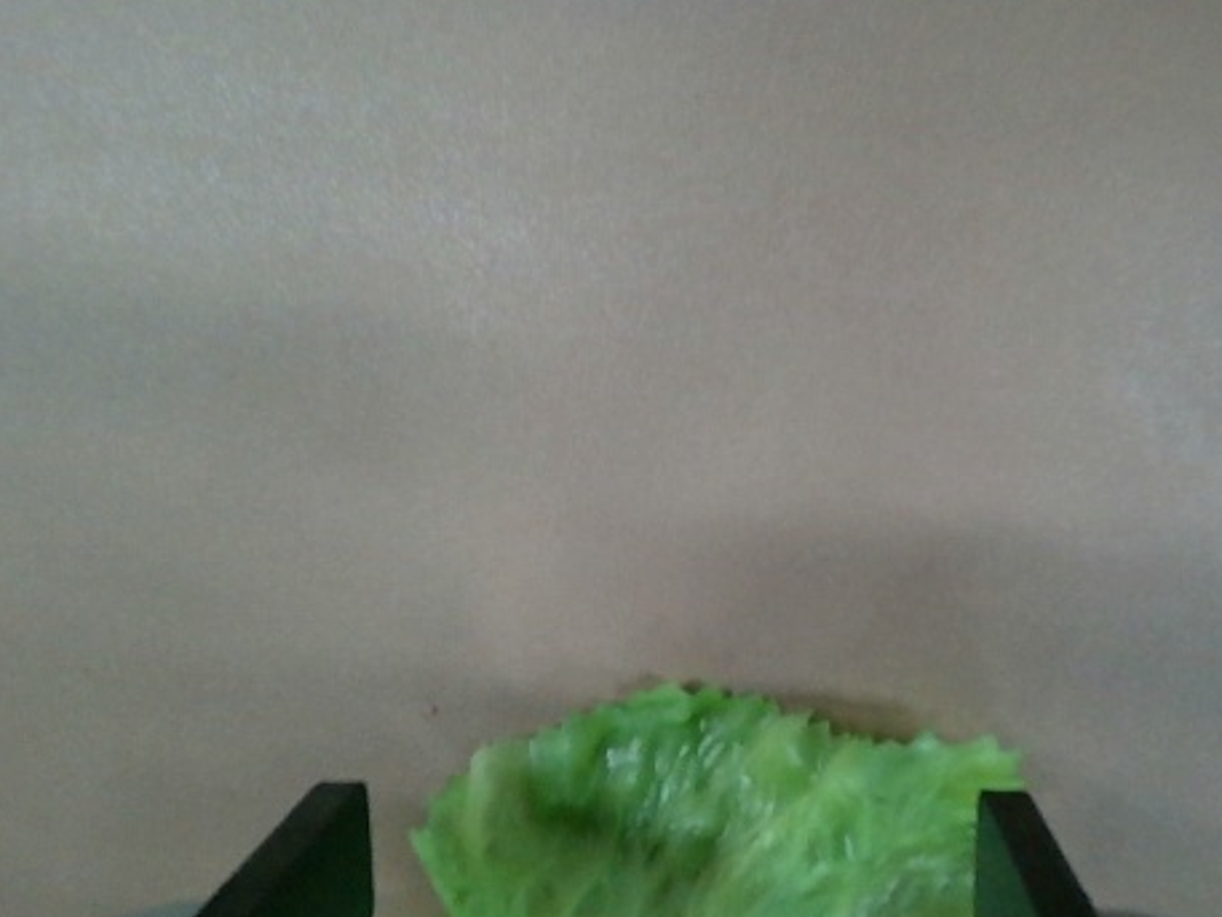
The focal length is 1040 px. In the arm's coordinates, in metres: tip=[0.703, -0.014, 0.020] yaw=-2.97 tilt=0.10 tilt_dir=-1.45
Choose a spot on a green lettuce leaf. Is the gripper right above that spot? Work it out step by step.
Green lettuce leaf: at (693, 880)
Where the gripper would land: (687, 773)
Gap right in the picture ≈ 0.001 m
Gap up in the picture ≈ -0.017 m
Picture right, in the arm's axes = (cos(yaw), sin(yaw)) = (cos(-2.97), sin(-2.97)) = (-0.985, -0.171)
Picture up, in the arm's axes = (-sin(yaw), cos(yaw)) = (0.171, -0.985)
Move = gap right × picture right + gap up × picture up = 0.001 × (-0.985, -0.171) + (-0.017) × (0.171, -0.985) = (-0.004, 0.017) m
Target = tip + move = (0.703, -0.014) + (-0.004, 0.017) = (0.699, 0.003) m
Distance to move = √((-0.004)² + 0.017²) = 0.017 m
Lined up (within 0.02 m)? 0.017 < 0.02, so yes
